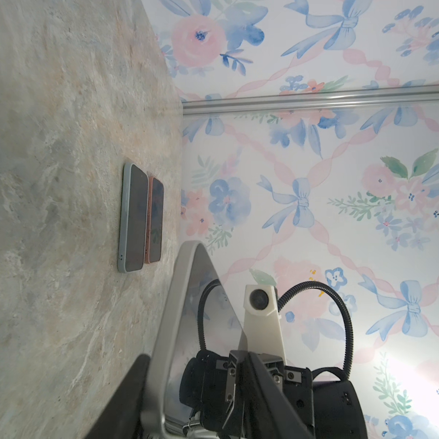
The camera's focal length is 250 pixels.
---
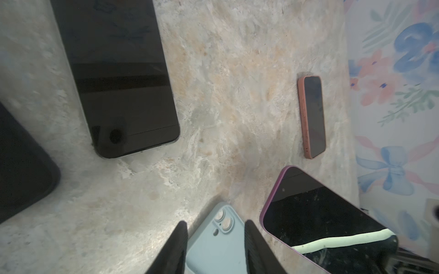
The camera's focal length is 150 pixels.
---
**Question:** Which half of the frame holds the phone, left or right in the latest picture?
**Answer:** Right

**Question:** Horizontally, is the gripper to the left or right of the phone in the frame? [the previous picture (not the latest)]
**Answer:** Right

